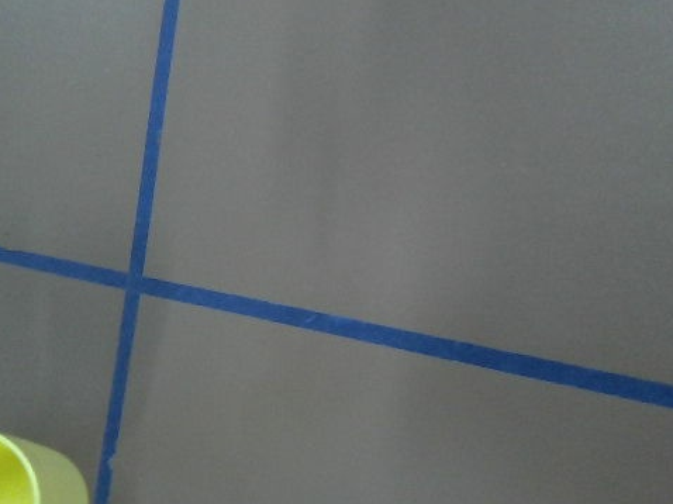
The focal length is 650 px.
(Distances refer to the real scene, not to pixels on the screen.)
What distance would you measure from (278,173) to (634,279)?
0.18 m

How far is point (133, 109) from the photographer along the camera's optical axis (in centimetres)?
37.6

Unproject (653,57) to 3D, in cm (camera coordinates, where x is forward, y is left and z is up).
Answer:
(27.7, -13.7, 8.4)

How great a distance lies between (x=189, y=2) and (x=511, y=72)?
18.5 cm

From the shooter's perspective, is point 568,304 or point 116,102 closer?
point 568,304

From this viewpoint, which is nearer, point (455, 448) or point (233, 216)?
point (455, 448)

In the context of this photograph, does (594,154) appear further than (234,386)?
No

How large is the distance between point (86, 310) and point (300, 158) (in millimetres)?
157

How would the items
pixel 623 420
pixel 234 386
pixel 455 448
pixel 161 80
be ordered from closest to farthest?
1. pixel 623 420
2. pixel 455 448
3. pixel 234 386
4. pixel 161 80

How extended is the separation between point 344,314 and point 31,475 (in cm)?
15.3

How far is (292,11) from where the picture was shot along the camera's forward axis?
34.1cm

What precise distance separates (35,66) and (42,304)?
0.481 feet

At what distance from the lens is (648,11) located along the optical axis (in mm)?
278

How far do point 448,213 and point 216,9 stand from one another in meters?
0.17

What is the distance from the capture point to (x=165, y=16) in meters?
0.37

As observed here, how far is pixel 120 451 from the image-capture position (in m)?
0.37

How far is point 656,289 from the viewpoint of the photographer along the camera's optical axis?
0.899 feet

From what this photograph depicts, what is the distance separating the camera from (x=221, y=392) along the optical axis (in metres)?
0.35

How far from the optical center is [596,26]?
28.6 cm

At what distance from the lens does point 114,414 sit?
37.3 cm

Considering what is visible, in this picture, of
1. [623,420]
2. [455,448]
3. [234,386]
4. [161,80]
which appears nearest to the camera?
[623,420]

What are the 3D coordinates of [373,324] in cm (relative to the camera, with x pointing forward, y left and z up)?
(31.9, -1.8, -3.6)

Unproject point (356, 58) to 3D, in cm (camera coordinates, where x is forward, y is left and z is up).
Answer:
(32.7, -1.0, 9.7)
